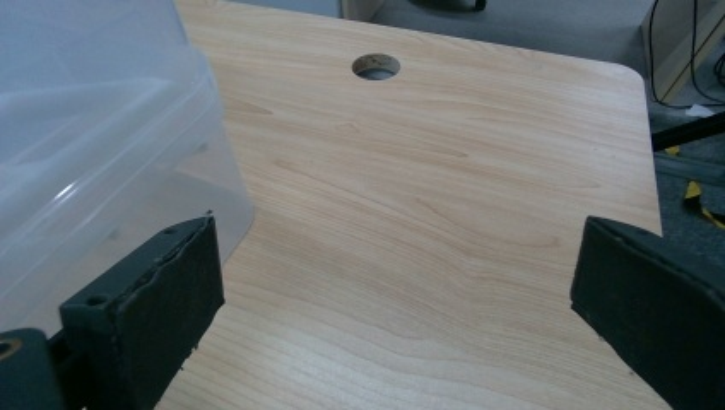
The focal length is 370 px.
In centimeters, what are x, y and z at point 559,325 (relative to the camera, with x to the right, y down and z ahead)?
(11.3, 6.8, 20.9)

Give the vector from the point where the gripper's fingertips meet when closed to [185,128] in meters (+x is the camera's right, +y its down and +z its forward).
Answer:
(-0.091, -0.044, 0.061)

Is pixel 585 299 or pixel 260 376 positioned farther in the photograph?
pixel 260 376

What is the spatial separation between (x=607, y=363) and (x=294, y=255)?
0.188 m

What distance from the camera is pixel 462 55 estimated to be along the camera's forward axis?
389mm

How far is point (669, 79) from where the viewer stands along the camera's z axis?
47.78 inches

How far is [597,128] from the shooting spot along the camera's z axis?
0.313m

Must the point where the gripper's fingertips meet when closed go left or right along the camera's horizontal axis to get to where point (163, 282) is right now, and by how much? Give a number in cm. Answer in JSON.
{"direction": "left", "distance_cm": 4.5}

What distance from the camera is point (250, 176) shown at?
28.9 centimetres

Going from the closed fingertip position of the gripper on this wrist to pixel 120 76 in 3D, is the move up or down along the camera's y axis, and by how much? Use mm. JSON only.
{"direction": "up", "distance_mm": 61}

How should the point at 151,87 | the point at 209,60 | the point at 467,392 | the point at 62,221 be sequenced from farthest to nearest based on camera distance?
1. the point at 209,60
2. the point at 467,392
3. the point at 151,87
4. the point at 62,221

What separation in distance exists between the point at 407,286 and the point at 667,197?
1.118m

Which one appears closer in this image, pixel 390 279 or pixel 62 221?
pixel 62 221

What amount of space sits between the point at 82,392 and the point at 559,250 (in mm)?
252

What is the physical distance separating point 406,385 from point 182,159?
16.0 centimetres

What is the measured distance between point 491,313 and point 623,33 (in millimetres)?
1773

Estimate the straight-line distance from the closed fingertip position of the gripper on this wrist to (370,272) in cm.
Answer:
12.6

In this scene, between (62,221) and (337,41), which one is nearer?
(62,221)

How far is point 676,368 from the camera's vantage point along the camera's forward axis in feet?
0.215

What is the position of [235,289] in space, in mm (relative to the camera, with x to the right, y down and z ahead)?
(-78, 52, 229)

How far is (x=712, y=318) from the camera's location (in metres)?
0.059

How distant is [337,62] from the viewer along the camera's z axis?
387 mm

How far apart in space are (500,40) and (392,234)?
59.37 inches

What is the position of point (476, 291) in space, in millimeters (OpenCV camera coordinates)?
(70, 52, 224)

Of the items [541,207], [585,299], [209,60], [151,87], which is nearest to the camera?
[585,299]

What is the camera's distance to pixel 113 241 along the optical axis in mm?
159

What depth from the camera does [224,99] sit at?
0.352 m
